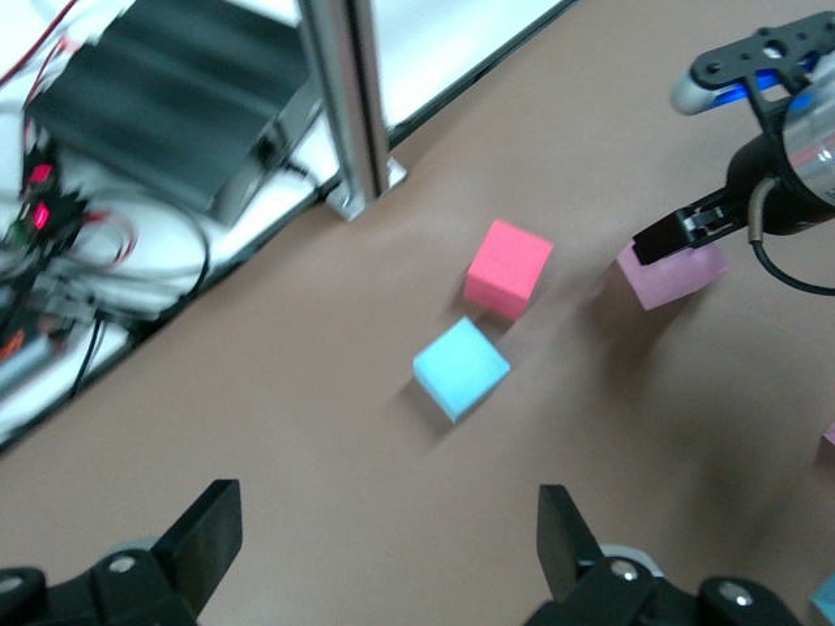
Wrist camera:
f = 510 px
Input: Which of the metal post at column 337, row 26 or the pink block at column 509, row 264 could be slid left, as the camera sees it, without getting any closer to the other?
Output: The metal post
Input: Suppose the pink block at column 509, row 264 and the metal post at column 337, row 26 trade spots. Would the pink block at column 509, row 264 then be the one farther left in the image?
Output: Yes
